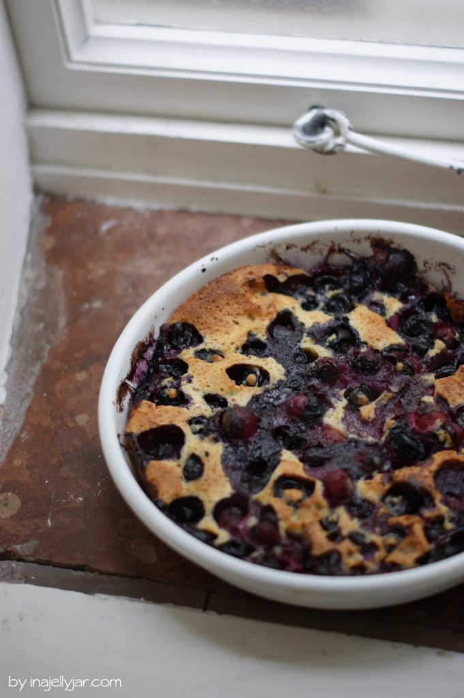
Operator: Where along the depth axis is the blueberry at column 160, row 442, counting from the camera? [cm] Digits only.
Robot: 48.0
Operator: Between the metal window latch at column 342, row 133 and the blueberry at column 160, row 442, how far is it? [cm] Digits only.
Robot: 19.2
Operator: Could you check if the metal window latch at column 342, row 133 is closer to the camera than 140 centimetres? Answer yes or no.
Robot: Yes.
